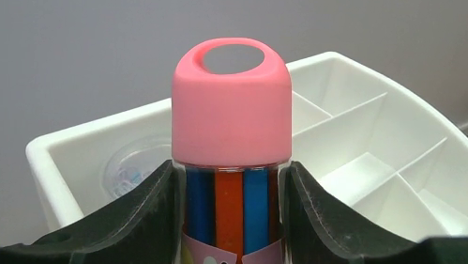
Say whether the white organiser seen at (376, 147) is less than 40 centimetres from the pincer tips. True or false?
true
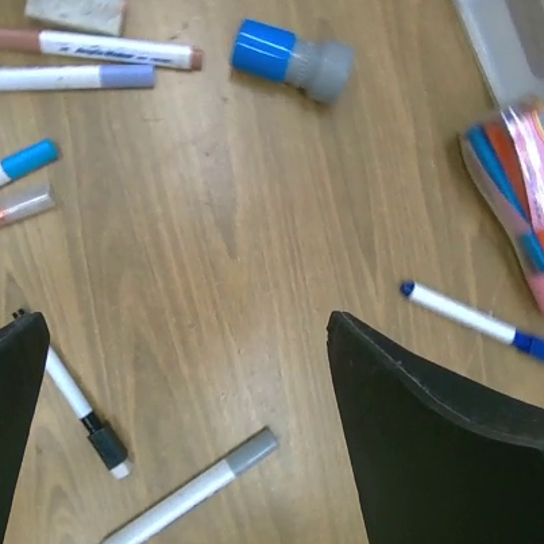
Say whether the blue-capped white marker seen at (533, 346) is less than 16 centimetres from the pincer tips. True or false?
false
